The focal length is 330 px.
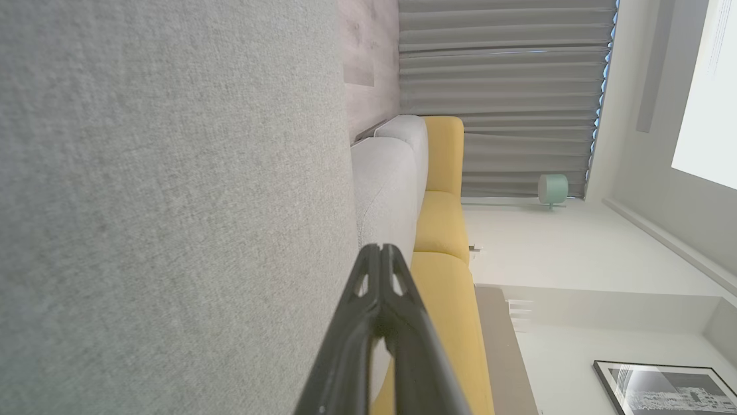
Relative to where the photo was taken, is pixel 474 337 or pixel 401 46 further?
pixel 401 46

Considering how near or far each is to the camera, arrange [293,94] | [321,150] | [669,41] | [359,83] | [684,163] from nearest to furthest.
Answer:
[293,94] → [321,150] → [359,83] → [684,163] → [669,41]

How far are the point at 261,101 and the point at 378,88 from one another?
235.2cm

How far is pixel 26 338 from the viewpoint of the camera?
87 millimetres

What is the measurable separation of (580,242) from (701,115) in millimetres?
1269

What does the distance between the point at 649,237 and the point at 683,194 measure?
40.2cm

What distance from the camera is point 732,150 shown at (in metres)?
1.972

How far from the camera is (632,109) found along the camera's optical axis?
309.2 cm

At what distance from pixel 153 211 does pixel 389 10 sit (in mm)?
3143

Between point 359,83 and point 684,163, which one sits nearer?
point 359,83

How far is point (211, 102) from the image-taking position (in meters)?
0.153

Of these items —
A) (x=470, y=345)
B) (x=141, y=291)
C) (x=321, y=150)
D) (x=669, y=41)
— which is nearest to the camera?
(x=141, y=291)

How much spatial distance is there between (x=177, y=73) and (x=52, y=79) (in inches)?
1.85

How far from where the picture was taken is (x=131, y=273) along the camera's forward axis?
11.6 cm

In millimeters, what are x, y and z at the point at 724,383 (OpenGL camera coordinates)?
(1757, -861, -1394)

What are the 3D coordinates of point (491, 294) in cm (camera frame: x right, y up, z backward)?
(73.6, -51.8, -188.0)

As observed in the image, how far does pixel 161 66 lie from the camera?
128 mm

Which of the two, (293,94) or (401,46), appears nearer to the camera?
(293,94)

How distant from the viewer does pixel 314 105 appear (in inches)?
10.62

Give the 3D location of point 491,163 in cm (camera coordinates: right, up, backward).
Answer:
(135.9, 49.0, -358.3)

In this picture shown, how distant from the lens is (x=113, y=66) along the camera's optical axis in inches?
4.33

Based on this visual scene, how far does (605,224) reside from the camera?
9.343 feet

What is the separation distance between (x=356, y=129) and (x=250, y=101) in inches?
65.98
